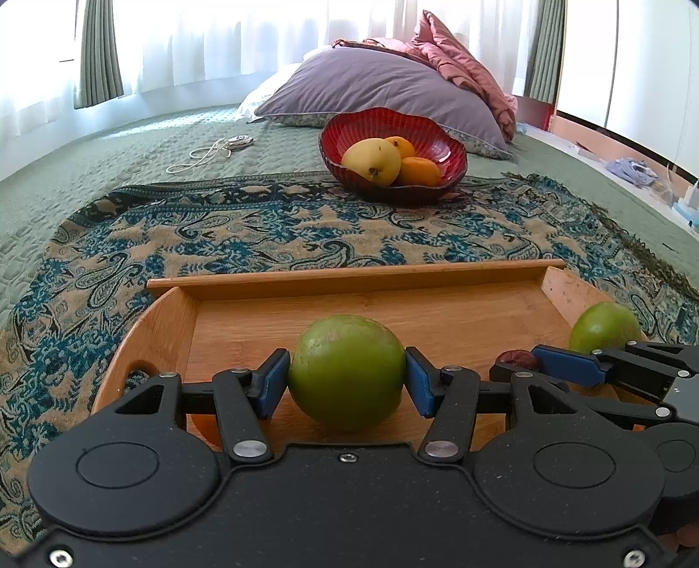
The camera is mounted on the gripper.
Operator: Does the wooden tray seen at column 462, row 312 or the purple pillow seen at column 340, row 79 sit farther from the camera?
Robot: the purple pillow
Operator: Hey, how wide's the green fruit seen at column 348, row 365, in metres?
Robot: around 0.048 m
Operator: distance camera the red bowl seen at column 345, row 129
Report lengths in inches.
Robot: around 18.4 in
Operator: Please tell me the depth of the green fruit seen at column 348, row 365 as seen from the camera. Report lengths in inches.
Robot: around 4.9 in
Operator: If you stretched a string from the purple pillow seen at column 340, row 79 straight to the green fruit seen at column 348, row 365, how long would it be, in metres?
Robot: around 0.844 m
